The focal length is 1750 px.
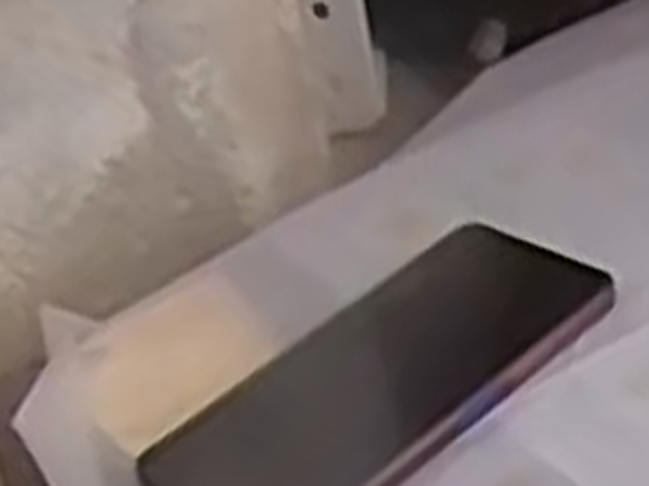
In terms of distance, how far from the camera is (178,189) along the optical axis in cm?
77.6

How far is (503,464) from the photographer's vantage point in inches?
22.01

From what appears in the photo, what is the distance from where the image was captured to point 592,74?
0.765m

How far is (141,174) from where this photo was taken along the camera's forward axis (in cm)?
76.3

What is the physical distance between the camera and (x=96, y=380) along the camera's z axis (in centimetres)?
63.1

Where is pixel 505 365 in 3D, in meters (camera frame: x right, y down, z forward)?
(0.061, 0.041, 0.593)

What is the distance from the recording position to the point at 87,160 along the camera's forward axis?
0.750m

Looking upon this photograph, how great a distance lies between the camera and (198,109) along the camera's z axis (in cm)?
75.9

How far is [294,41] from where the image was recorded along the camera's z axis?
758 millimetres

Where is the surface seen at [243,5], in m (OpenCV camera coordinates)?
(-0.033, -0.099, 0.740)

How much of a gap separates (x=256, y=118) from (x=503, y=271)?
0.577 ft

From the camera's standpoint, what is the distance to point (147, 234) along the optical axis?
0.777 metres

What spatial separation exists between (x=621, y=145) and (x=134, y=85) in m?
0.201

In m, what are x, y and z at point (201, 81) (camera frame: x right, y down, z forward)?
(-0.051, -0.068, 0.753)

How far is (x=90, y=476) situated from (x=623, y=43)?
328 millimetres

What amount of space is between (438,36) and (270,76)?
0.552 feet
